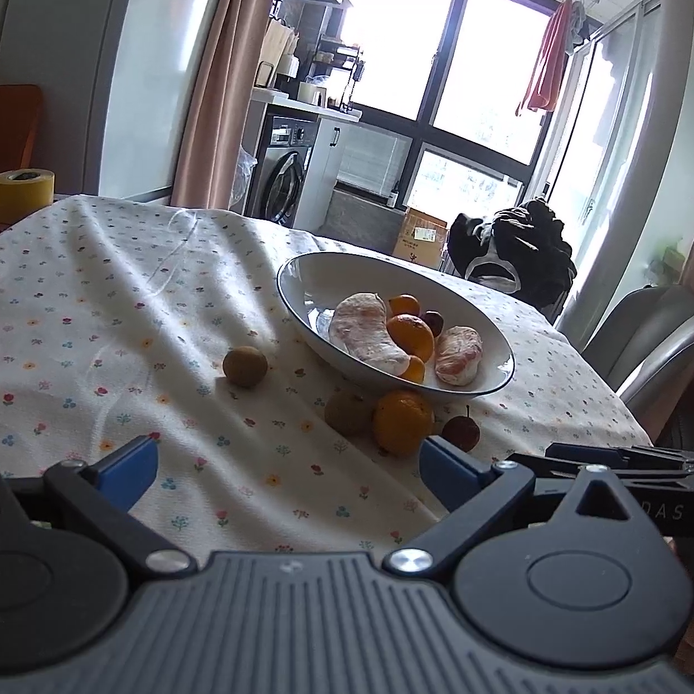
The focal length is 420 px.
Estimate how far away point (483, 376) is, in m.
0.305
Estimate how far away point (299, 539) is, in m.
0.177
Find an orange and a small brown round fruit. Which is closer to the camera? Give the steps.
Orange: pixel (404, 418), depth: about 22.6 cm
Small brown round fruit: pixel (246, 365), depth: about 25.2 cm
Comparison: 22.6 < 25.2
Closer to the camera: orange
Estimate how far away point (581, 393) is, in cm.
36.9
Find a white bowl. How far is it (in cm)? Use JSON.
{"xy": [314, 282], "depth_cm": 35.9}
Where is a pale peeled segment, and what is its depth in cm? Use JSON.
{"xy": [357, 328], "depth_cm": 30.1}
